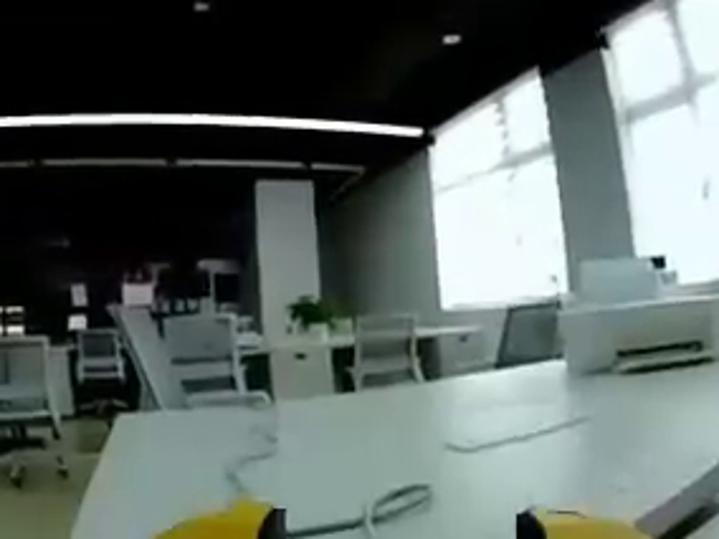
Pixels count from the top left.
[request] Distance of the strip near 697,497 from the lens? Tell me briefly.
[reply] The camera is 0.30 meters from the strip near 697,497.
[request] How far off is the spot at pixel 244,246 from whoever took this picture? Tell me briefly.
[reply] It's roughly 6.46 meters from the lens.
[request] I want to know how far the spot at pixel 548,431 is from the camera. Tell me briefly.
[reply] Somewhere near 0.69 meters.
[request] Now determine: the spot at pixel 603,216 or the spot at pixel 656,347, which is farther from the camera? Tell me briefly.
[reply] Farther: the spot at pixel 603,216
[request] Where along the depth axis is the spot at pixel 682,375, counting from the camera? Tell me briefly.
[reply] Approximately 0.93 meters.
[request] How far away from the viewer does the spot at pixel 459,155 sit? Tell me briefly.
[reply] Maybe 4.68 meters.
